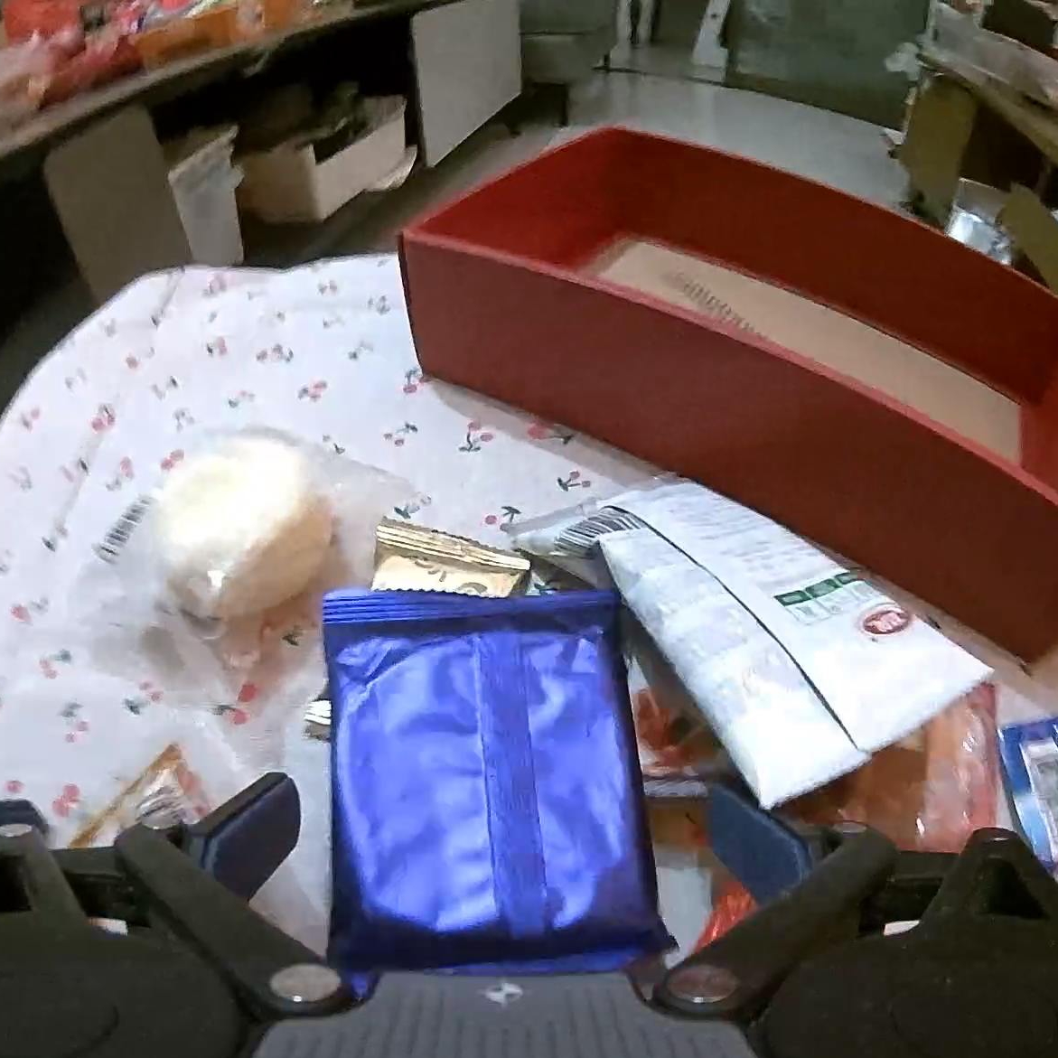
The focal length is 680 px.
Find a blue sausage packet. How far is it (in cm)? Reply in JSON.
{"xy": [488, 818], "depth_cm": 12.6}
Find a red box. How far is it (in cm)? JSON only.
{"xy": [1000, 511], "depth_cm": 16.5}
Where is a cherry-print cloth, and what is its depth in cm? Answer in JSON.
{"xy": [6, 699], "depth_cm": 19.6}
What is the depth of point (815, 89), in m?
1.58
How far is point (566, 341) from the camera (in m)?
0.22
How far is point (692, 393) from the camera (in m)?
0.21
